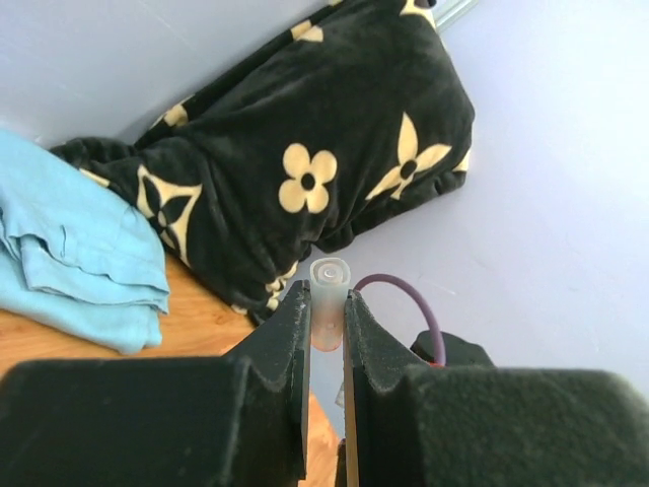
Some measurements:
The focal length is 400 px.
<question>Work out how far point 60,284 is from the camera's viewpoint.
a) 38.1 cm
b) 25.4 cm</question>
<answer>a</answer>
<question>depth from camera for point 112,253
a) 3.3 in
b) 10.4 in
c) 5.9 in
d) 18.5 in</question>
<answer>d</answer>
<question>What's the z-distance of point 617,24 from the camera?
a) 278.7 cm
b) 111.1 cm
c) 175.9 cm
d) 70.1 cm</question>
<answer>d</answer>
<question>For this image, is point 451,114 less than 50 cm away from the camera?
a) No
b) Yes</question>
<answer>a</answer>
